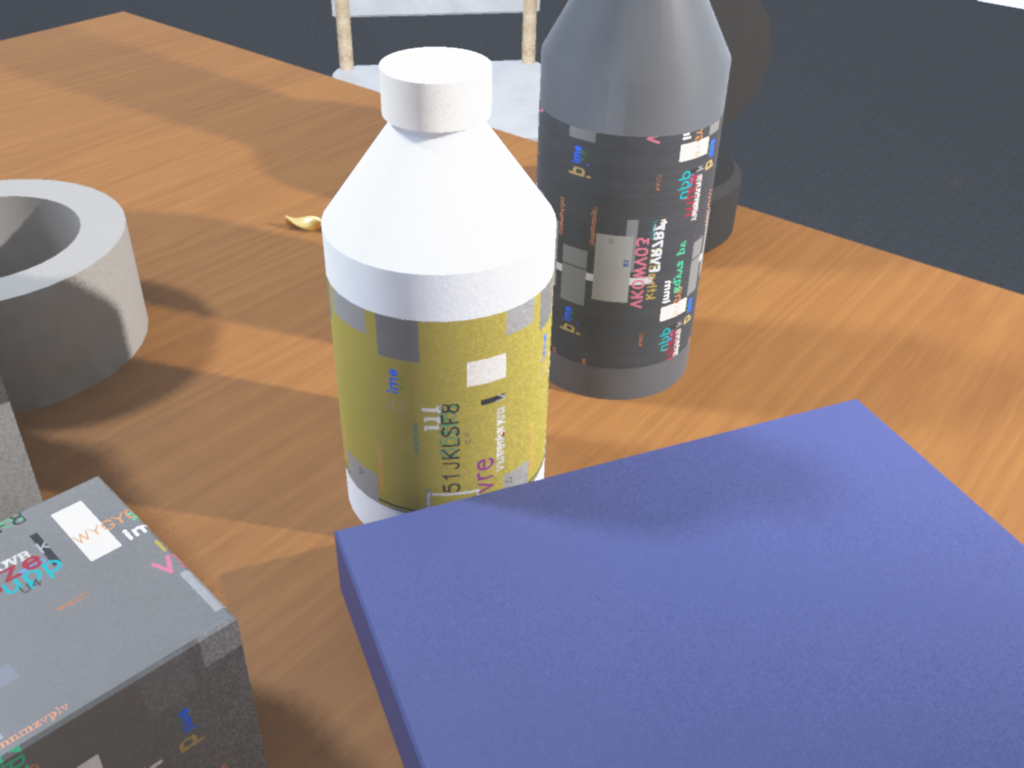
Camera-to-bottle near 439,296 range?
~27.1 centimeters
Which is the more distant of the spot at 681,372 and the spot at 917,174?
the spot at 917,174
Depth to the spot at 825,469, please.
~32.3 centimeters
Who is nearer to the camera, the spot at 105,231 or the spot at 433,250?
the spot at 433,250
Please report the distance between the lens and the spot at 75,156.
~57.9 centimeters
